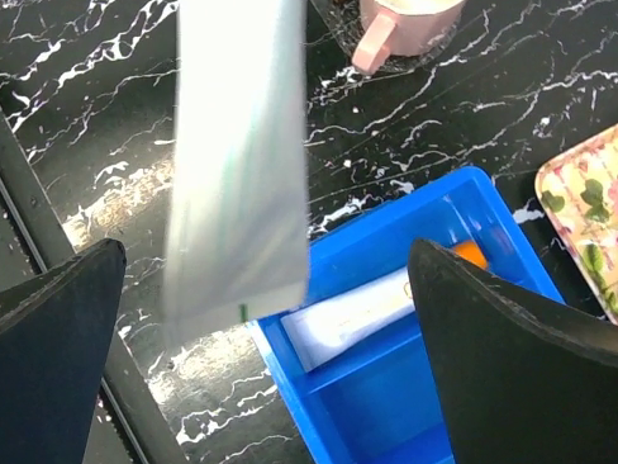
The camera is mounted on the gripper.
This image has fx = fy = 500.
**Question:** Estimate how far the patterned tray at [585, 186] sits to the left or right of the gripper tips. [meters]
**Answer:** 0.265 to the right

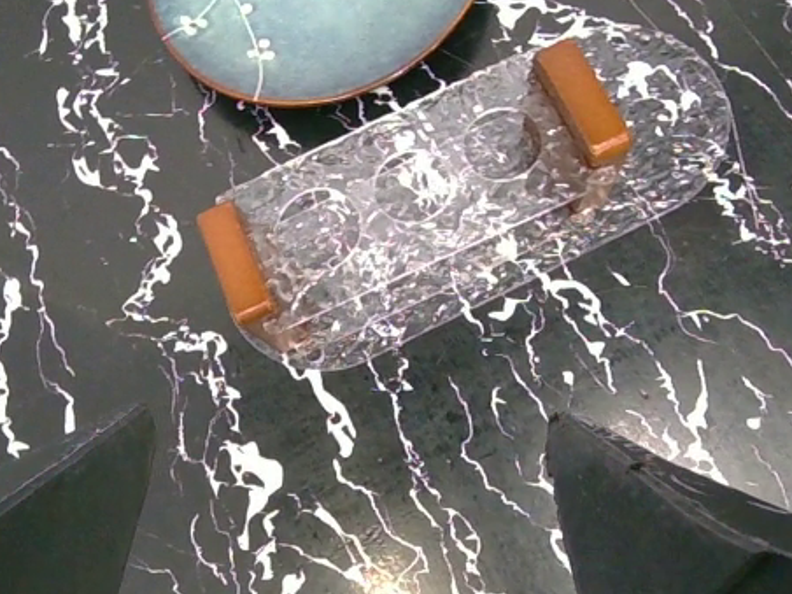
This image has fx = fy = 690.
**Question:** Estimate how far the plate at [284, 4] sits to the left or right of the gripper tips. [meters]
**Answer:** 0.044 to the left

